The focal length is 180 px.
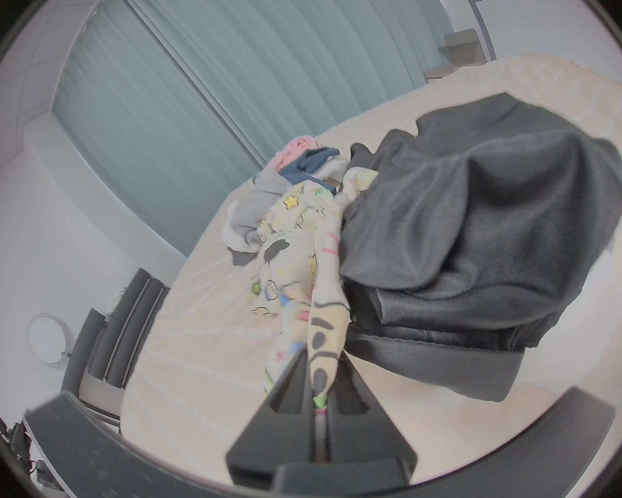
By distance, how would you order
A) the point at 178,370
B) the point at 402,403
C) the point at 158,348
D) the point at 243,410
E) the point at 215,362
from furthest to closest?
1. the point at 158,348
2. the point at 178,370
3. the point at 215,362
4. the point at 243,410
5. the point at 402,403

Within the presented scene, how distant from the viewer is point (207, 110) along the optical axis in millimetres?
1020

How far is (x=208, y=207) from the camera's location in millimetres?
1651

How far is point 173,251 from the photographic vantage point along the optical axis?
1.948m

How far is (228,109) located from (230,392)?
150.1cm

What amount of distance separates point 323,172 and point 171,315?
63.5cm

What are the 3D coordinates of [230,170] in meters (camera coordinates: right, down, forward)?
(-0.666, -0.650, 1.385)

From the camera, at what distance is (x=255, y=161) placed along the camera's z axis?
1343mm

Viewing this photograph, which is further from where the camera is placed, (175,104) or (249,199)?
(175,104)

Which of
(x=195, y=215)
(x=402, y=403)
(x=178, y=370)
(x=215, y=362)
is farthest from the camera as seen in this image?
(x=195, y=215)

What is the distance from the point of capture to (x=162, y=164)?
1.292 metres

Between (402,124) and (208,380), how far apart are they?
764 mm

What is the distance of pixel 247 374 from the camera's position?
215 millimetres

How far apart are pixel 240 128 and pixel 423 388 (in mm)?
1524

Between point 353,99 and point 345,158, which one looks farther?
point 353,99

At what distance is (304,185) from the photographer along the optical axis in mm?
292

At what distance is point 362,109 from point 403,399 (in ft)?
4.722

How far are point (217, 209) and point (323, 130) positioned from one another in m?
1.213

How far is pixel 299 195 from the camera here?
0.284m

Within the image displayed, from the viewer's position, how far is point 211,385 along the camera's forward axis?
0.763 ft

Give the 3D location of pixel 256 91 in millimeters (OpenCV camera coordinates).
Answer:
(-366, -1040, 959)

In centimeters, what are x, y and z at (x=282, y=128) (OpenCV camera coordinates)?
(-20.2, -84.7, 115.2)

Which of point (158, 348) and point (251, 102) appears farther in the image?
point (251, 102)
